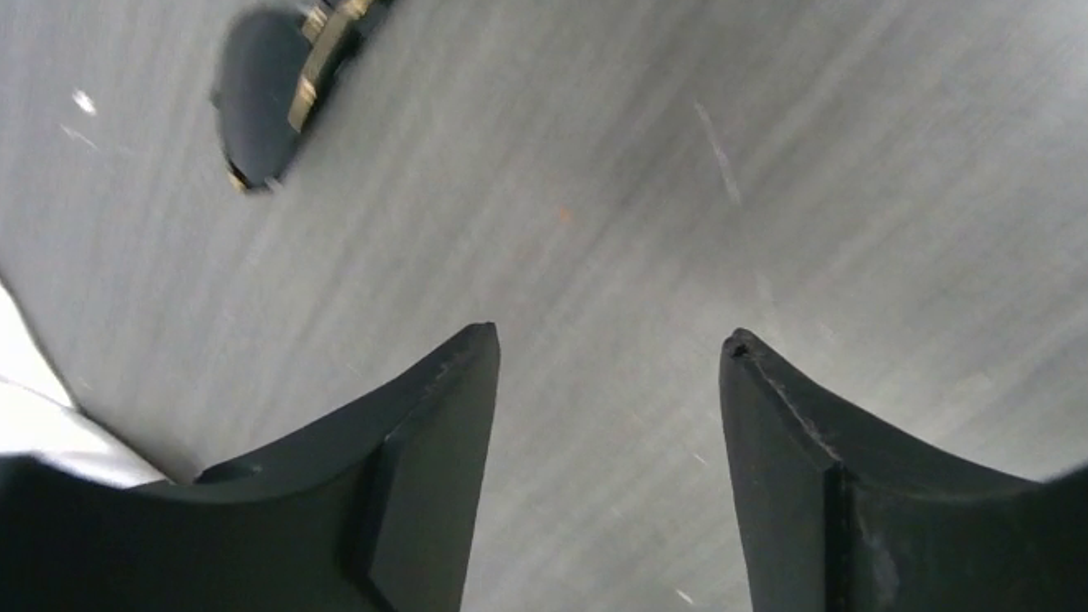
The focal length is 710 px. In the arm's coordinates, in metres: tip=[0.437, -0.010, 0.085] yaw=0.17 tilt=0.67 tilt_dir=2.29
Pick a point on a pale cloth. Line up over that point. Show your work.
Pale cloth: pixel (4, 412)
Going straight down, the gripper lands at: (696, 249)
Offset right in the picture ≈ -0.369 m
Offset up in the picture ≈ -0.128 m
Picture right, in the arm's axes = (cos(yaw), sin(yaw)) = (cos(0.17), sin(0.17)) = (0.986, 0.169)
Picture up, in the arm's axes = (-sin(yaw), cos(yaw)) = (-0.169, 0.986)
Move = offset right × picture right + offset up × picture up = -0.369 × (0.986, 0.169) + (-0.128) × (-0.169, 0.986) = (-0.342, -0.189) m
Target = tip + move = (0.437, -0.010) + (-0.342, -0.189) = (0.095, -0.199) m
Distance to move = √((-0.342)² + (-0.189)²) = 0.391 m
Already lined up (within 0.02 m)? 0.391 ≥ 0.02, so no
